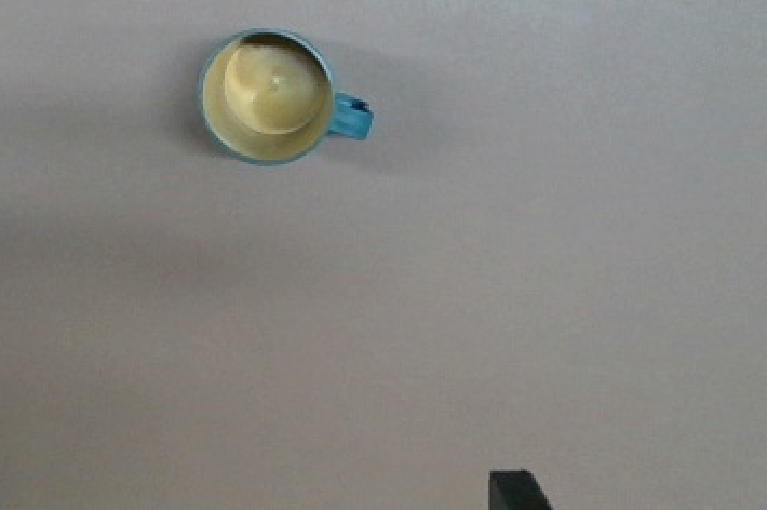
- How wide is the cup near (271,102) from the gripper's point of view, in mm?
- Maybe 89 mm.
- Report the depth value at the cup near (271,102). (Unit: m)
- Around 0.587 m.
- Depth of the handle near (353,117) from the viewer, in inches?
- About 21.8 in from the camera.
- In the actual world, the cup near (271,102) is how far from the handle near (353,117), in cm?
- Roughly 6.6 cm.
